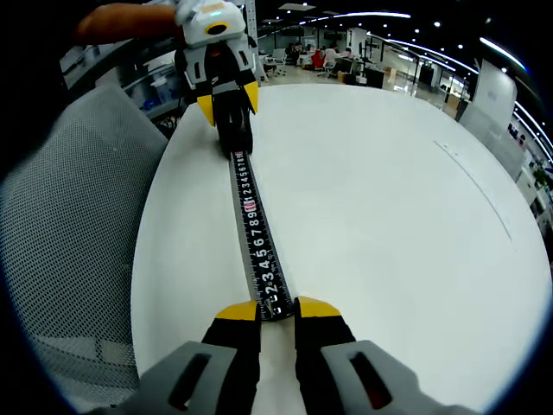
**Question:** How far away does the case at [234, 130] sit from the point where this was shot?
[1] 0.209 m
[2] 0.317 m
**Answer:** 1

**Question:** How far away does the blade at [251, 217] sit from the point where this was shot?
[1] 0.050 m
[2] 0.111 m
[3] 0.074 m
[4] 0.167 m
**Answer:** 4

**Question:** How far away does the point at [330, 150] sit from the point where this was shot?
[1] 0.359 m
[2] 0.249 m
**Answer:** 2

